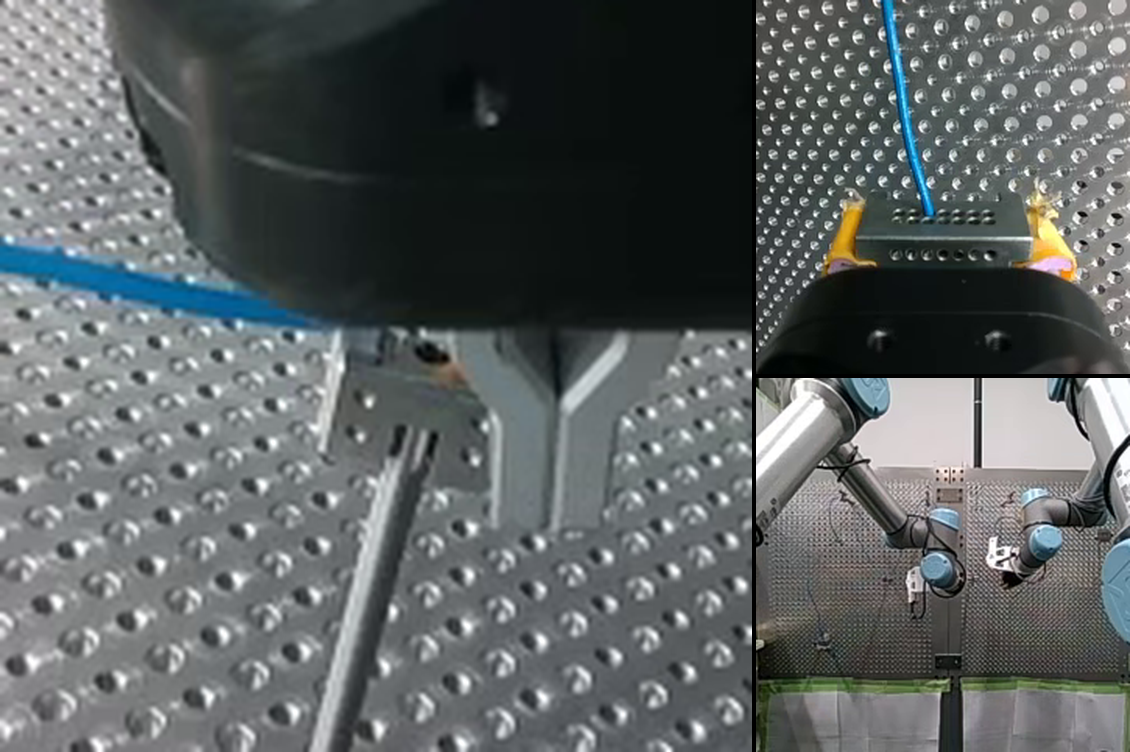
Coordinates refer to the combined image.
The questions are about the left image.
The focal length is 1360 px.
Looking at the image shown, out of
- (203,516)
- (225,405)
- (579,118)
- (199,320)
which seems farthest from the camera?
(199,320)

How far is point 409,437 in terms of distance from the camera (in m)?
0.223

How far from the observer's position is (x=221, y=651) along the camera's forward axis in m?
0.324

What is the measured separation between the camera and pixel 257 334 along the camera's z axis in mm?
437

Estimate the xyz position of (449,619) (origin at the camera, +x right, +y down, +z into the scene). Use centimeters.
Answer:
(1.9, 6.3, 34.7)

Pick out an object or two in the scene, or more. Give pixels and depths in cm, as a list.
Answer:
- post (369, 605): 24.8 cm

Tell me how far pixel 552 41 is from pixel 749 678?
0.993 feet

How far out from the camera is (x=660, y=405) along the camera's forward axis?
0.451m

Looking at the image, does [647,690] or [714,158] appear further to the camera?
[647,690]

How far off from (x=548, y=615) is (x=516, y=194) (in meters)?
0.281

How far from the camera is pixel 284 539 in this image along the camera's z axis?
0.358 metres

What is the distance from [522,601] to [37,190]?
0.241m

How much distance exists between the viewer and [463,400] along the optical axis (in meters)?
0.216

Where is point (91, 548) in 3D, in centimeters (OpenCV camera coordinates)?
(-7.1, 4.3, 34.4)

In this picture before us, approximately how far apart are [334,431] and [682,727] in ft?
0.526

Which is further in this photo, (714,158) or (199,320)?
(199,320)

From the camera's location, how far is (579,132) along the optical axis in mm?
81

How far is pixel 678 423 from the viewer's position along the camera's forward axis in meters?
0.443
